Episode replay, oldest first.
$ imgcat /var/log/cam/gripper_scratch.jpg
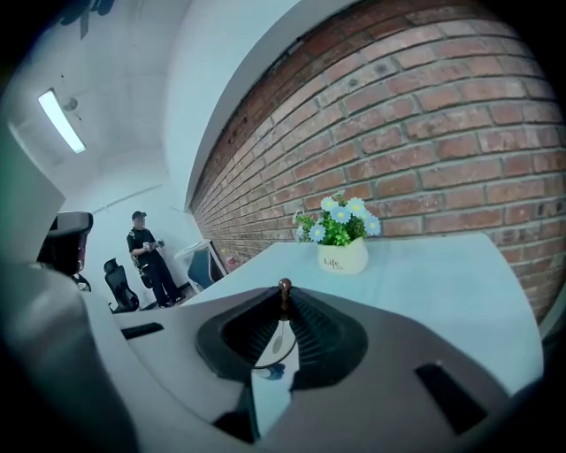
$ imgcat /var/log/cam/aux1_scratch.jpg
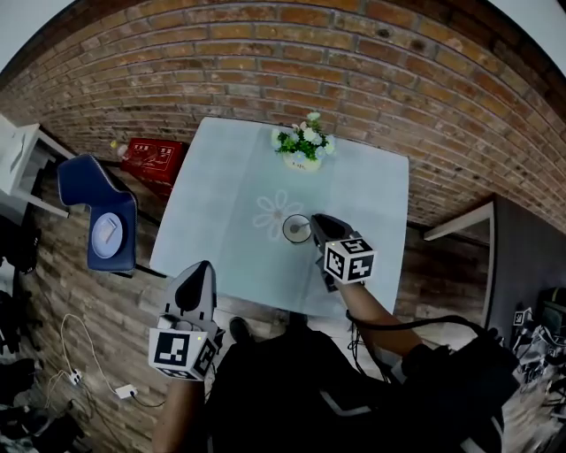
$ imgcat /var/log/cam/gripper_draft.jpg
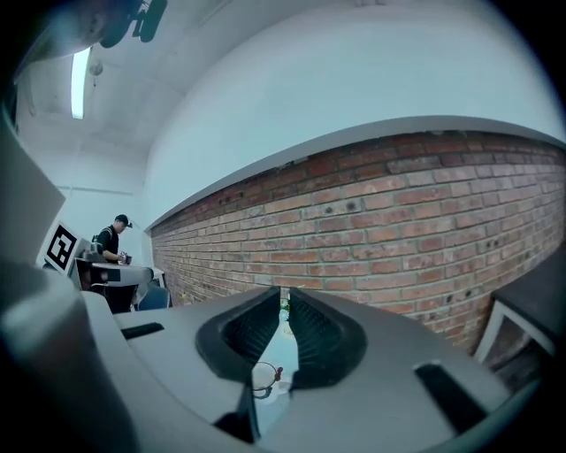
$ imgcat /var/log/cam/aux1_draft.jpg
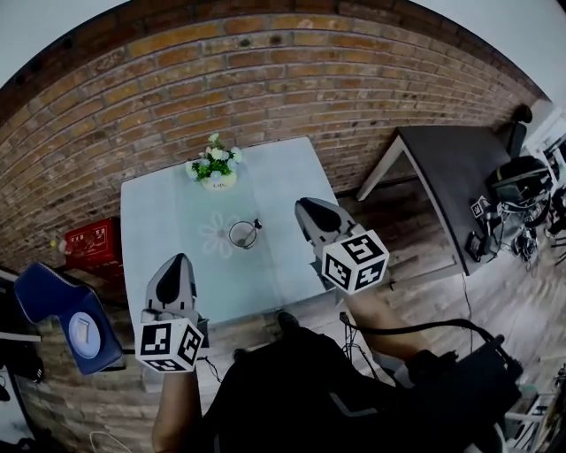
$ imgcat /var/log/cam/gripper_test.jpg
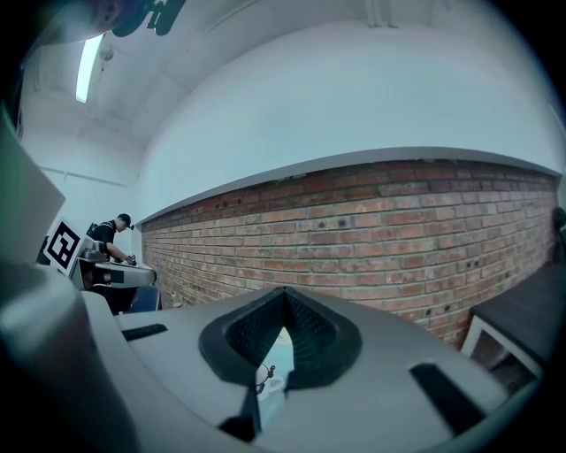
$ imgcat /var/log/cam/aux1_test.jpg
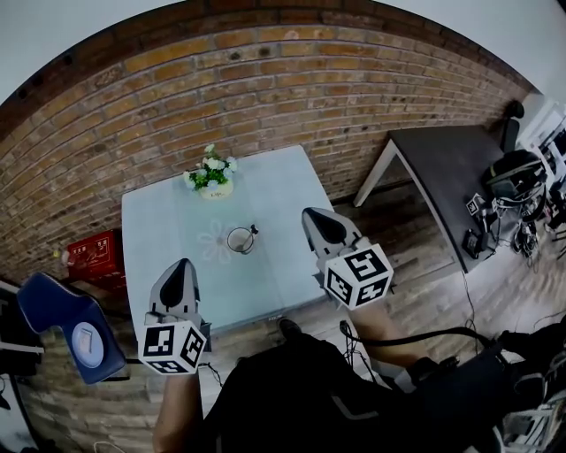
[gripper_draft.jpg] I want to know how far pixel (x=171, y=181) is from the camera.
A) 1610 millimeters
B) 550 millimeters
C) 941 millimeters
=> C
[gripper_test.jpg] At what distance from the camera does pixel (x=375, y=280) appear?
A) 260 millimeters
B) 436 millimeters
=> B
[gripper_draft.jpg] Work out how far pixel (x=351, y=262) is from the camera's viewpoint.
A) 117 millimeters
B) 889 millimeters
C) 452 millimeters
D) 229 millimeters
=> C
